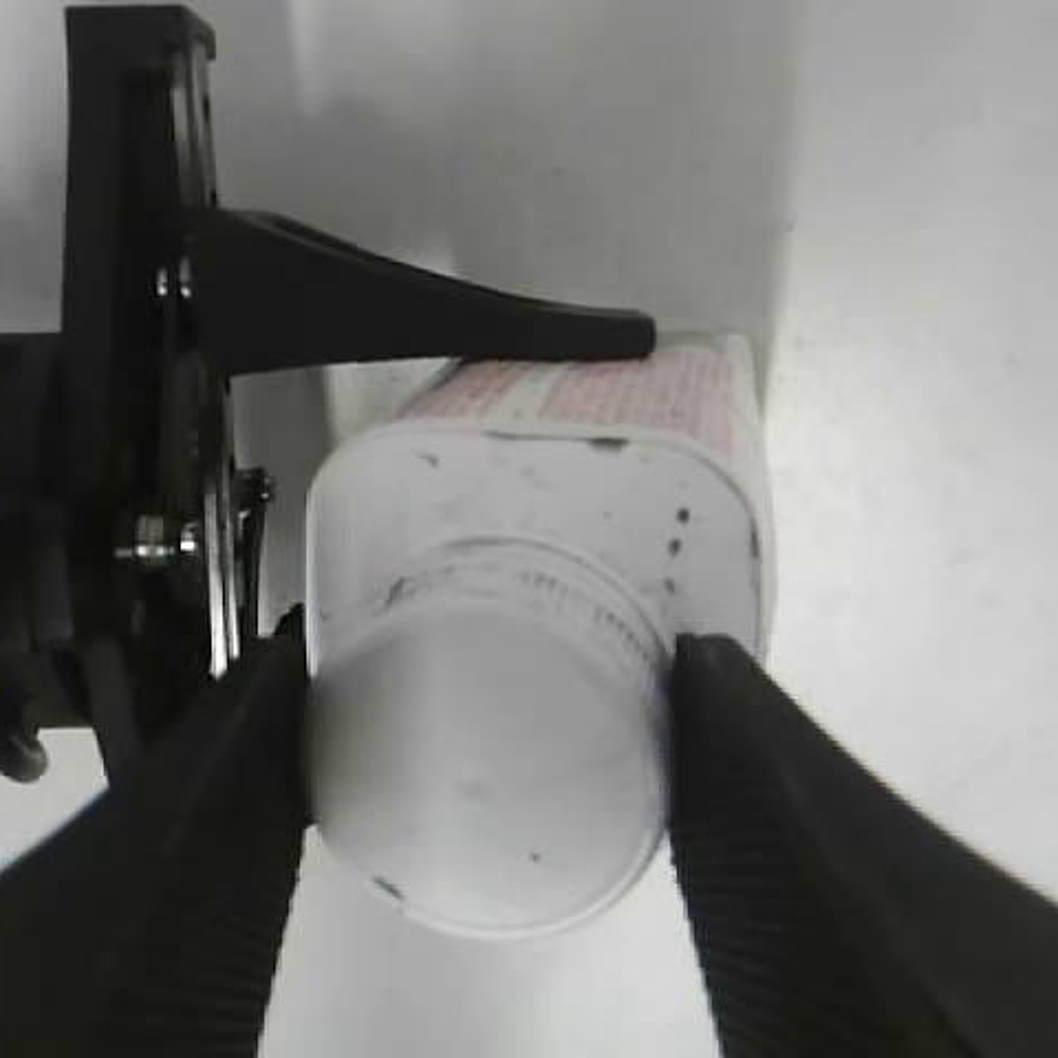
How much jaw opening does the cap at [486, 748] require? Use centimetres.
3.5

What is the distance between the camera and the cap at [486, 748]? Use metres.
0.104

